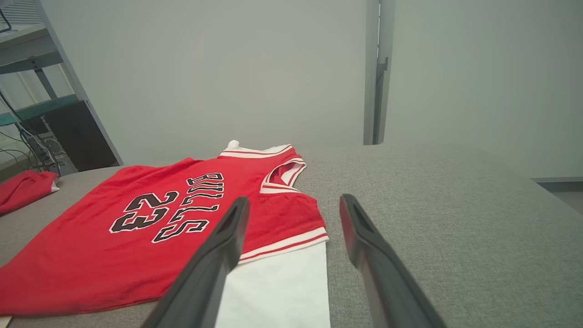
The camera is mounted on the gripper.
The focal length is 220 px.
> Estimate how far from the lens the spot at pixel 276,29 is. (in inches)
24.0
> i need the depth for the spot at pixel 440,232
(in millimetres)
247
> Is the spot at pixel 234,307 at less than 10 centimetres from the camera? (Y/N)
N.
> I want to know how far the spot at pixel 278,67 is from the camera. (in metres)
0.658
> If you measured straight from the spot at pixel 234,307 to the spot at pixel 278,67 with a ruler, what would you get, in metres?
0.645
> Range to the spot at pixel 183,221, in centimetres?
29.2
